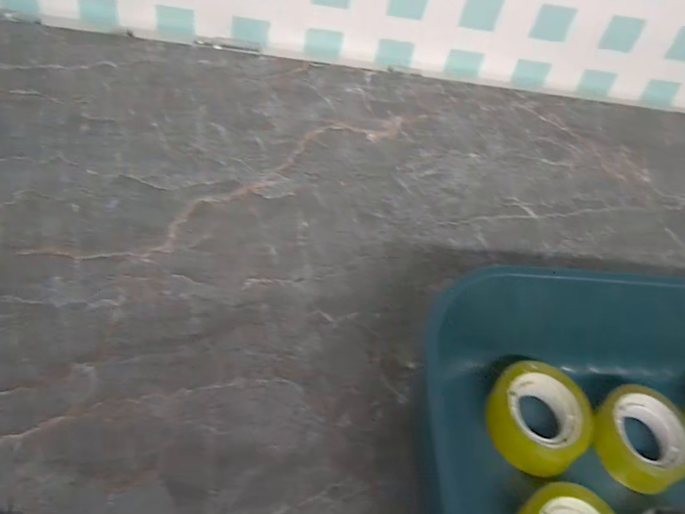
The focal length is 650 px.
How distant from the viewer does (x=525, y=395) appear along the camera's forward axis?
35.1 cm

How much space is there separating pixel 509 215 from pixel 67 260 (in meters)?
0.274

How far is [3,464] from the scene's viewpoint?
0.939ft

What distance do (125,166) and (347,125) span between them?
0.154 metres

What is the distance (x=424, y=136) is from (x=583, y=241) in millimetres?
126

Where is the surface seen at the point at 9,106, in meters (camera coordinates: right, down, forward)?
(-0.214, -0.092, 0.401)

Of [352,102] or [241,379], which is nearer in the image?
[241,379]

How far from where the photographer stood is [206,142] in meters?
0.415

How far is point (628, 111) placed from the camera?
52.3cm

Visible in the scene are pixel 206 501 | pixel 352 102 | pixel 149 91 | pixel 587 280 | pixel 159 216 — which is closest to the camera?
pixel 206 501

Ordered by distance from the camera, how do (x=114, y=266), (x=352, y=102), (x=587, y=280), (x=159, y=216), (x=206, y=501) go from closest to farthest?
(x=206, y=501) < (x=587, y=280) < (x=114, y=266) < (x=159, y=216) < (x=352, y=102)

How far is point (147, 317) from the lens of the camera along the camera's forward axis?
0.338 m

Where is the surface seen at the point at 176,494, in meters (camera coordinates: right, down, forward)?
(-0.073, 0.096, 0.293)

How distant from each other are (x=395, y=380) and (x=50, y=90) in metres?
0.284

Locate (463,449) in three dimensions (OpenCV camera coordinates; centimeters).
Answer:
(5.9, 8.7, 33.1)

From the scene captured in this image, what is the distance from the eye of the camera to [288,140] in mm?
430

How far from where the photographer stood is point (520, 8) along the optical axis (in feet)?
1.643

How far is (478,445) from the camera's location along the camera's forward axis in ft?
1.093

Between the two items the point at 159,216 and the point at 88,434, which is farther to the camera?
the point at 159,216

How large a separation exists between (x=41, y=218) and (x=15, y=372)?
8.8 centimetres

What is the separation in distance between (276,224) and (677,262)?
26.8 cm

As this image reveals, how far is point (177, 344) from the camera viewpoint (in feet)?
1.094
